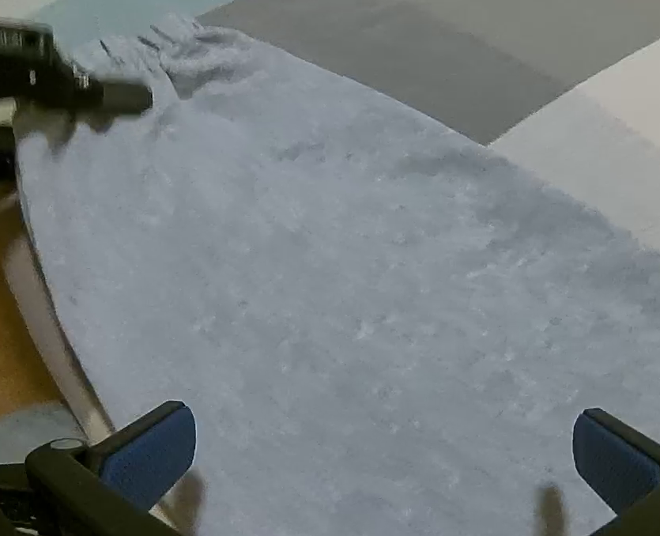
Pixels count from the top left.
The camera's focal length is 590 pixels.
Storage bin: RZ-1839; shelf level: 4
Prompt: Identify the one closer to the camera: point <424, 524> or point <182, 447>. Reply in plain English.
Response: Point <182, 447> sits closer.

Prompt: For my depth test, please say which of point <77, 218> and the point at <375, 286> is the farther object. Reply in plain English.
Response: Point <77, 218>.

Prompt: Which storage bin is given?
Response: The storage bin is RZ-1839.

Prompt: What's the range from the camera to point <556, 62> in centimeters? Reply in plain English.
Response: About 31.5 centimeters from the camera.

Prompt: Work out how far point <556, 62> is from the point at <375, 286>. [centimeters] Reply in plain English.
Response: Roughly 20.0 centimeters.

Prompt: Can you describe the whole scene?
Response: A plush-looking grey-blue cloth fills most of the view, bunched up at the top left where a dark gripper touches it. Behind it is a surface with blocks of grey, off-white and pale teal. Two black gripper fingers with blue pads reach in from the bottom corners.

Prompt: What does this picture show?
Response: A large piece of soft grey-blue fabric lies spread out on a surface, with gripper fingers at the edges of the view.

